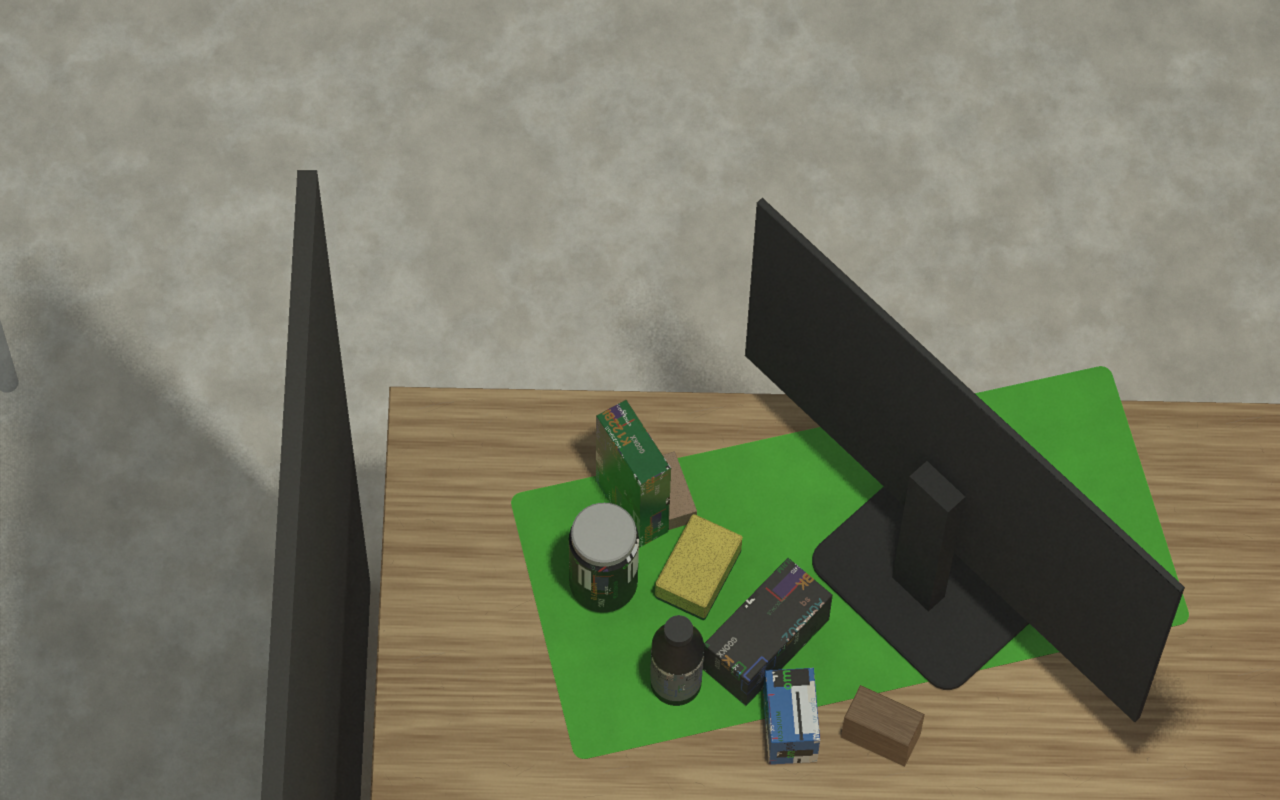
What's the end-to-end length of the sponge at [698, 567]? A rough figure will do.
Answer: 0.1 m, roughly.
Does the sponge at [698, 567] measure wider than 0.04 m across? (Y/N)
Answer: Y.
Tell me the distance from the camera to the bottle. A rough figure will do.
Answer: Around 4.3 m.
